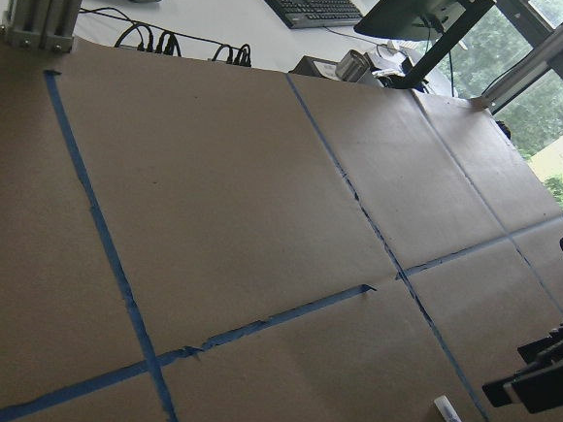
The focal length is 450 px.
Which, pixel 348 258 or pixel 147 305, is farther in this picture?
pixel 348 258

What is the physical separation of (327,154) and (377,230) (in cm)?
14.5

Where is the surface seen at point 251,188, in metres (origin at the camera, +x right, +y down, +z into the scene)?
(-0.038, -0.029, 0.580)

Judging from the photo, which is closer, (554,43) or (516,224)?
(516,224)

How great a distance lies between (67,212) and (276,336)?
0.789ft

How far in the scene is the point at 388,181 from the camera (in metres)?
0.783

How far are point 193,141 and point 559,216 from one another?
3.391 feet

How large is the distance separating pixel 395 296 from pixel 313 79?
1.426 ft

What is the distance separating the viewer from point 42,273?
380mm

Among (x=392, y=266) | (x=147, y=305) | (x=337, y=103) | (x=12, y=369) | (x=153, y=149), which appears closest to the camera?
(x=12, y=369)

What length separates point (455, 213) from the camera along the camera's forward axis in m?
0.854

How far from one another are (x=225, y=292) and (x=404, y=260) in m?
0.320

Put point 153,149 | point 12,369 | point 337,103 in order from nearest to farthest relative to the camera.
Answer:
1. point 12,369
2. point 153,149
3. point 337,103

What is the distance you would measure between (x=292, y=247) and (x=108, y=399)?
276 mm

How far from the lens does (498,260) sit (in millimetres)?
849

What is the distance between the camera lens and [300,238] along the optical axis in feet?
1.906

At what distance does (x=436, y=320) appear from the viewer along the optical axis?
25.26 inches

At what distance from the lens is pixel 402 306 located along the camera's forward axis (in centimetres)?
61.9

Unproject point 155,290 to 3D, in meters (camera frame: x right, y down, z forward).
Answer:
(-0.119, 0.076, 0.429)

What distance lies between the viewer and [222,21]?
0.973 m

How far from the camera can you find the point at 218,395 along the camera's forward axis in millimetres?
407

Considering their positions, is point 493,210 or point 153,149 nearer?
point 153,149

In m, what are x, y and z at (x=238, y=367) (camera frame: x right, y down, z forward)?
(-0.041, 0.149, 0.433)
